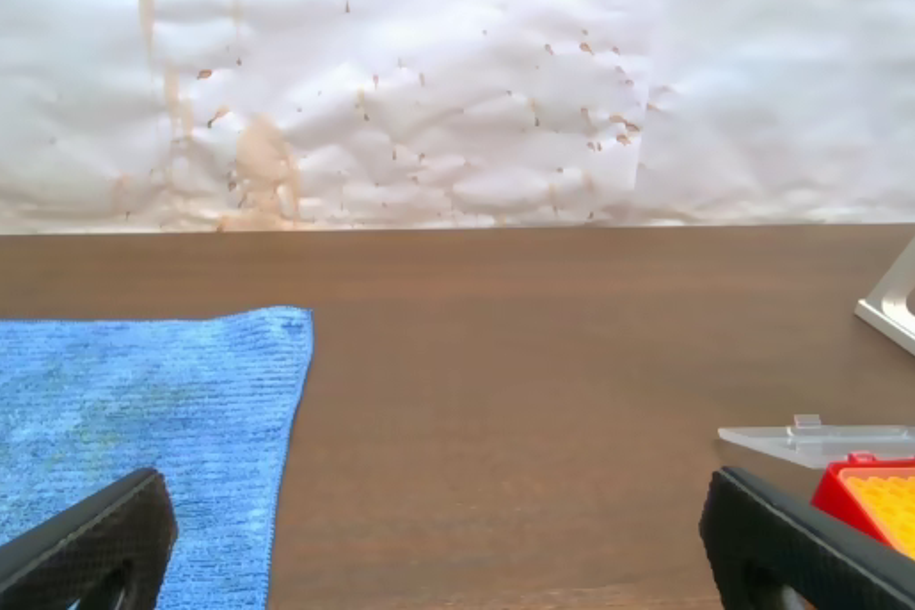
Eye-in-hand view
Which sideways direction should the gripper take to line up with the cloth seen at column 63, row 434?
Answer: left
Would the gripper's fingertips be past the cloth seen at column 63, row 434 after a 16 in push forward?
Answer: Yes.
